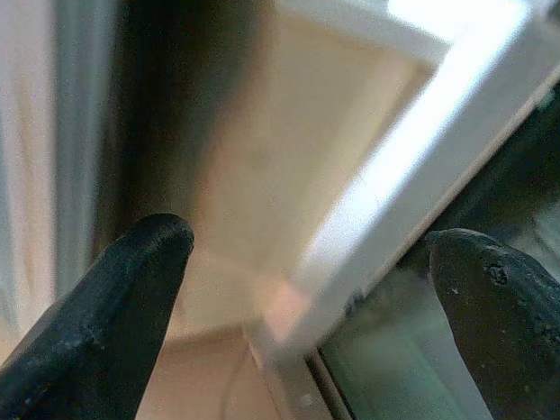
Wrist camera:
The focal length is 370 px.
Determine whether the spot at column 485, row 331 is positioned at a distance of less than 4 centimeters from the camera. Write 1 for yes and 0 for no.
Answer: 0
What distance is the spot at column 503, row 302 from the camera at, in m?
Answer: 0.070 meters
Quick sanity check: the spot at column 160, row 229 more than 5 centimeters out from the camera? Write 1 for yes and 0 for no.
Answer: 1
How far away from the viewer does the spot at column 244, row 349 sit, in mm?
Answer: 861 millimeters
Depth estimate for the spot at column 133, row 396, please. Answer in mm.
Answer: 76 millimeters
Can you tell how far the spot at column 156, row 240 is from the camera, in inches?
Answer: 3.0 inches
